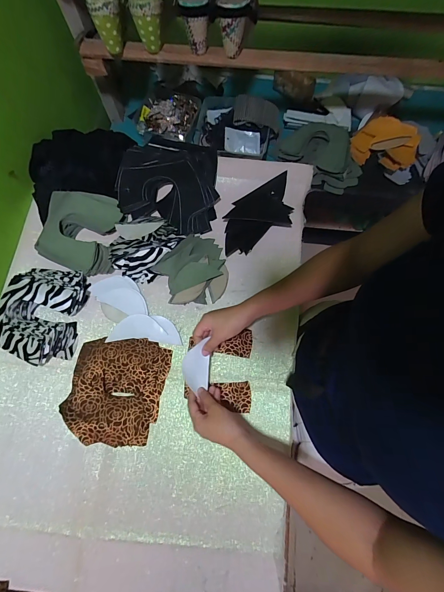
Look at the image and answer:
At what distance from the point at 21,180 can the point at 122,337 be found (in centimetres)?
40.2

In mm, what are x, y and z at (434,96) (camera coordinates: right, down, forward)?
(677, -635, 911)

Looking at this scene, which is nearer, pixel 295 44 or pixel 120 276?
pixel 120 276

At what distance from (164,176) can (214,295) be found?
0.288 metres

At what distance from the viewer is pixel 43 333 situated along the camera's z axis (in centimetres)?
52.7

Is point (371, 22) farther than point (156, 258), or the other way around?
point (371, 22)

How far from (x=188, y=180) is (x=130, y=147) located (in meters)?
0.152

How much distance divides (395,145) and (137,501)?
1014 millimetres

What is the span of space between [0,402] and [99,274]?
295 mm

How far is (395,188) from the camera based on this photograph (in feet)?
2.616

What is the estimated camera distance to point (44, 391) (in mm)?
534

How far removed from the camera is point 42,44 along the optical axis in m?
0.667

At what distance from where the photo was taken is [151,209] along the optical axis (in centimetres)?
63.3

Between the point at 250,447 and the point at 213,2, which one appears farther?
the point at 213,2

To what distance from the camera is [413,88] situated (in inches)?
35.05

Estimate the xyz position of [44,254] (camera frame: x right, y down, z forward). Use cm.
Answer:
(-36.4, -8.5, 58.7)

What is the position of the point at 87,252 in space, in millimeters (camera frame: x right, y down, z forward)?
(-273, -87, 581)

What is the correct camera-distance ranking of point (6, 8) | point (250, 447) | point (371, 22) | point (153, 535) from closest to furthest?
1. point (250, 447)
2. point (153, 535)
3. point (6, 8)
4. point (371, 22)

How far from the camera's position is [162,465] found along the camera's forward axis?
1.641ft

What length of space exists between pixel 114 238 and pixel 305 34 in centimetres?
68.8

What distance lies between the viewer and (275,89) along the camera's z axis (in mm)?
904

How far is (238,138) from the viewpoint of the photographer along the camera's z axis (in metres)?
0.771

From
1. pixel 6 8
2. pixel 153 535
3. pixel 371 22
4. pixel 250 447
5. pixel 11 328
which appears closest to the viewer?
pixel 250 447
